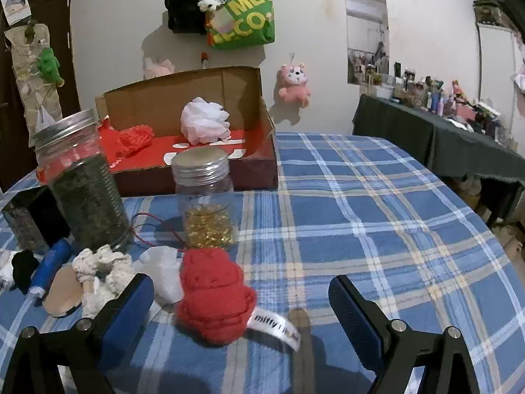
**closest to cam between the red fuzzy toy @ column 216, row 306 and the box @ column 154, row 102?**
The red fuzzy toy

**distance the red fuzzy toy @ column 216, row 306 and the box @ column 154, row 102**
About 46.2 cm

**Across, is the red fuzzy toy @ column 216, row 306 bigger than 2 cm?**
Yes

